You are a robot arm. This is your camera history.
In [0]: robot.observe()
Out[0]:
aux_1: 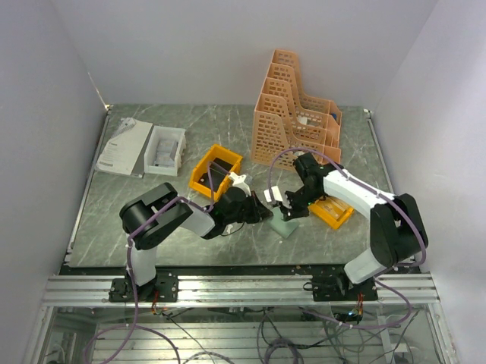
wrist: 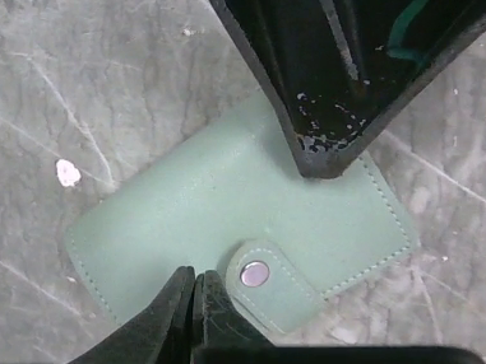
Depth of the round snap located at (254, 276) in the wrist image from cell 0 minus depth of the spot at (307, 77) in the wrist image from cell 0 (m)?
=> From the viewpoint, the round snap located at (254, 276) in the wrist image from cell 0 is farther than the spot at (307, 77) in the wrist image from cell 0 by approximately 0.039 metres.
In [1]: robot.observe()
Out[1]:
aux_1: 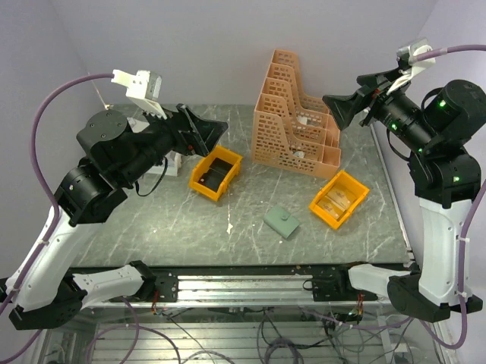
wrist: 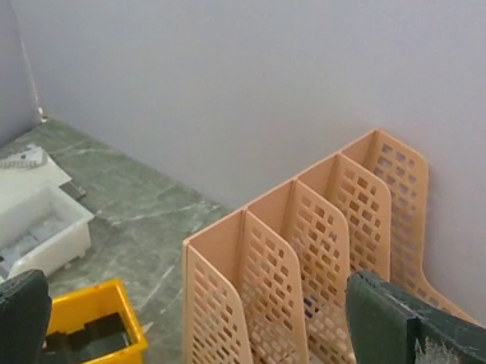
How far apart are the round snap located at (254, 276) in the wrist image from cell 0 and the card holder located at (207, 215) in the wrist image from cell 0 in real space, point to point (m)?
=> The straight-line distance between the round snap located at (254, 276) in the wrist image from cell 0 and the card holder located at (207, 215) in the wrist image from cell 0 is 0.026 metres.
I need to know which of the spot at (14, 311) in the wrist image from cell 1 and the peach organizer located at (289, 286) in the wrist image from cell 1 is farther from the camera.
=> Of the two, the spot at (14, 311) in the wrist image from cell 1 and the peach organizer located at (289, 286) in the wrist image from cell 1, the farther is the peach organizer located at (289, 286) in the wrist image from cell 1.
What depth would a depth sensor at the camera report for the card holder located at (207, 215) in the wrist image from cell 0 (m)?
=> The card holder located at (207, 215) in the wrist image from cell 0 sits 0.173 metres from the camera.
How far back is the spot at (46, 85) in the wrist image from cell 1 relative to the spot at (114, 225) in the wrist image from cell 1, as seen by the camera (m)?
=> Compared with the spot at (114, 225) in the wrist image from cell 1, the spot at (46, 85) in the wrist image from cell 1 is farther from the lens by 0.165 metres.
